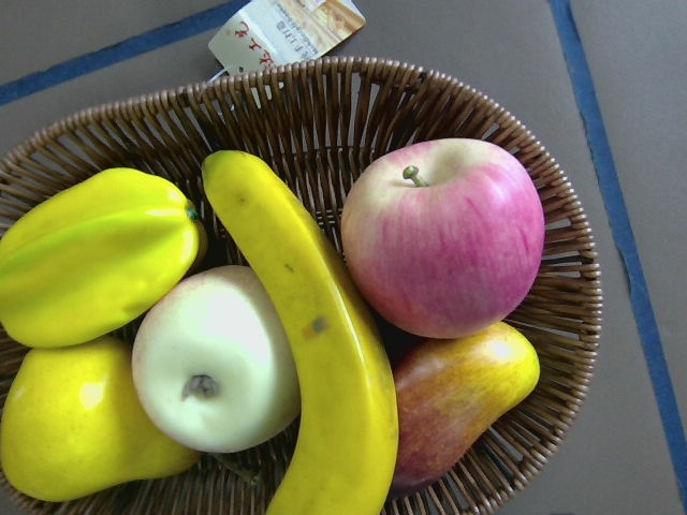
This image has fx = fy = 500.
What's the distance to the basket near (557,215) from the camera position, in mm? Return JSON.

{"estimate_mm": 221}

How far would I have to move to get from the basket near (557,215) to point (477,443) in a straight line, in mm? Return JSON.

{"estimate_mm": 118}

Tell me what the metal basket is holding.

The basket is woven, not metal; it holds fruit.

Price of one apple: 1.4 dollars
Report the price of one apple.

One apple costs 1.4 dollars.

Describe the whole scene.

A brown woven basket filled with several pieces of fruit, including a banana and a pinkish apple, sits on a grey surface. Strips of blue tape run across the surface, and a printed paper tag lies by the basket's rim.

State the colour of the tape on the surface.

The tape is blue.

